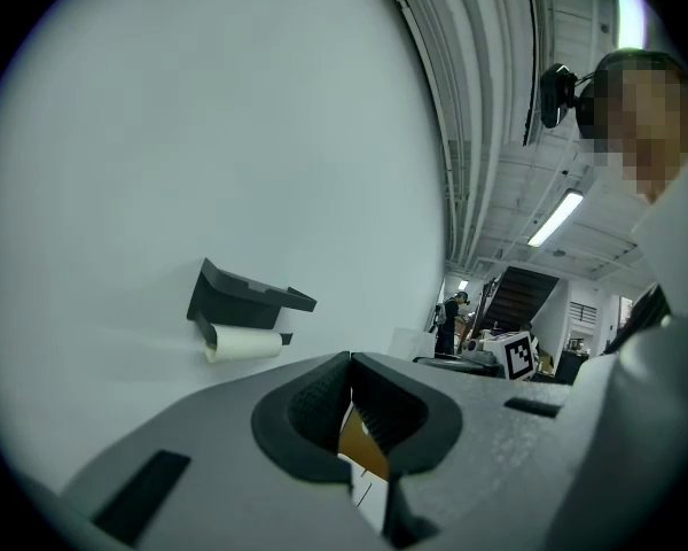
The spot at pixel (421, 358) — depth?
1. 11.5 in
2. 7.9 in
2.
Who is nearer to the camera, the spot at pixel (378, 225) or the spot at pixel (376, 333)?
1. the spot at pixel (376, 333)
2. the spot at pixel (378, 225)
2.
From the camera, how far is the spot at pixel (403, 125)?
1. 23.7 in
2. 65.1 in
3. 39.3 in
1.
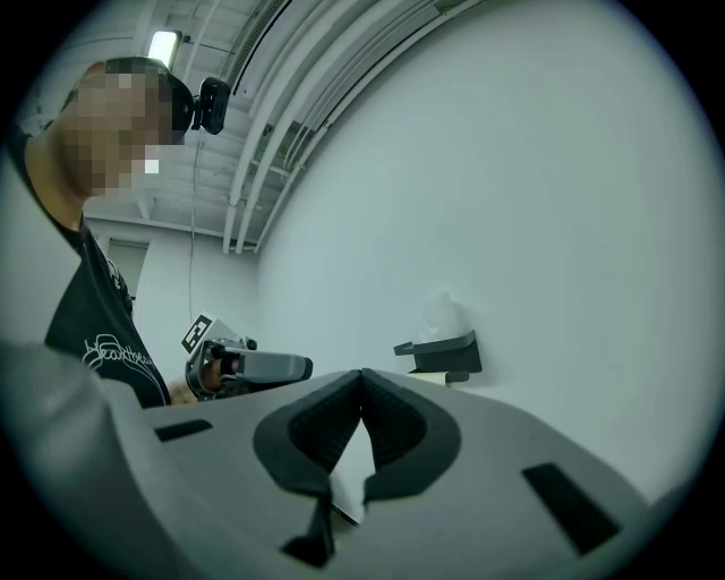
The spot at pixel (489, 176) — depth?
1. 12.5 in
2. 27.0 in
1.
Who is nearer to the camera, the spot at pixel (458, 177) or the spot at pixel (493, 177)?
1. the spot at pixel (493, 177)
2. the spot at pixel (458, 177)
1.
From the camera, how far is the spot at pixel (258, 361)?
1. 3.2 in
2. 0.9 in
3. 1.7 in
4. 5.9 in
4.
